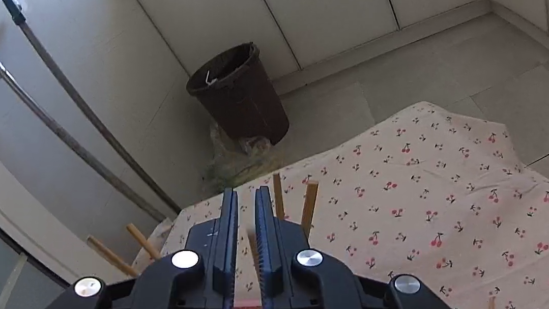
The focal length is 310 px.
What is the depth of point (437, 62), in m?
0.905
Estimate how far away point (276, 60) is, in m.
1.147
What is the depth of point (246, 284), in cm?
35.4
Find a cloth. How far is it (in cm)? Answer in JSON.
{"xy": [433, 194], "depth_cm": 31.7}
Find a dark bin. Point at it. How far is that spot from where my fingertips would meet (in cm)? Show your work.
Where the fingertips would meet: at (247, 207), depth ≈ 12.9 cm
Dark bin: at (235, 89), depth ≈ 90.4 cm
Ahead = object depth − fingertip depth = 90.4 − 12.9 = 77.5 cm
Right of the fingertips ≈ -3.0 cm
Down from the fingertips ≈ -12.8 cm
Straight-line distance = √(ahead² + right² + down²) = √(77.5² + (-3.0)² + (-12.8)²) = 78.6 cm
